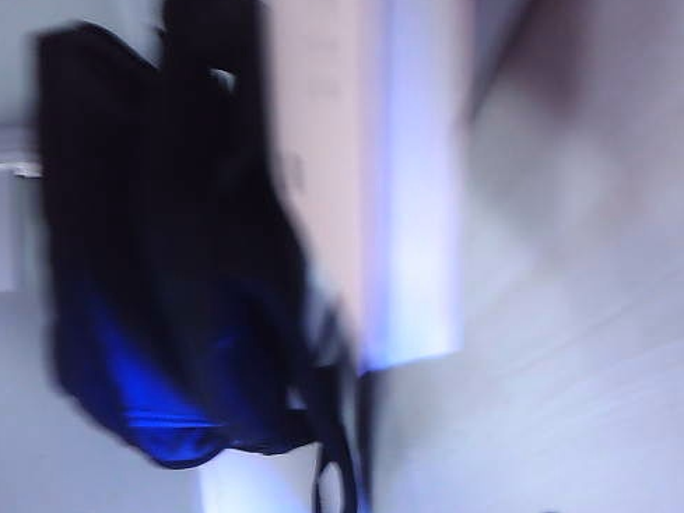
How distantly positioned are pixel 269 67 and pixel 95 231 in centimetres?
16.9

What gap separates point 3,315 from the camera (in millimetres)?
836

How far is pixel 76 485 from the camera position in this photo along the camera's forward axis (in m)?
0.767

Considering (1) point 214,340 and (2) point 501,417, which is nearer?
(2) point 501,417

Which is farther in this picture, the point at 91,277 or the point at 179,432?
the point at 179,432

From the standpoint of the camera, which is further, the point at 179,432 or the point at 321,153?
the point at 179,432

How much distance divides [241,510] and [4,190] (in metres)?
0.518

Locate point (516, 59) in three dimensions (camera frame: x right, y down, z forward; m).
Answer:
(0.062, -0.070, 0.224)

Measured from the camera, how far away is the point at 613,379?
19.1cm

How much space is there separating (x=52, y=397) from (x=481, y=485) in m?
0.658

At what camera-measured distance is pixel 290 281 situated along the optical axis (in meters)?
0.348

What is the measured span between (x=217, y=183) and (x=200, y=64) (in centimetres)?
7.4

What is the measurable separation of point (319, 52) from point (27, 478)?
760mm

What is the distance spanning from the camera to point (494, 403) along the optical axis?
27.8cm

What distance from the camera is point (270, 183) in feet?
1.080

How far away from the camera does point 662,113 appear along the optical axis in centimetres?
15.9

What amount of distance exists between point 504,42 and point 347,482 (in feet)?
1.257

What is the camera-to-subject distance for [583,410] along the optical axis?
20.9 centimetres

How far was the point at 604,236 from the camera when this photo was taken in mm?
187

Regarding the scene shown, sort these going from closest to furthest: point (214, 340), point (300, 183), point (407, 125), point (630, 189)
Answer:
point (407, 125) → point (630, 189) → point (300, 183) → point (214, 340)

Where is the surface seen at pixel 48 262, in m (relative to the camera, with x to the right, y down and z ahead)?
(-0.173, 0.004, 0.391)

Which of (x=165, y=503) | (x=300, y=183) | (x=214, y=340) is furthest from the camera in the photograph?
(x=165, y=503)

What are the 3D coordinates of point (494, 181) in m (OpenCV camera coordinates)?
(0.061, -0.030, 0.252)
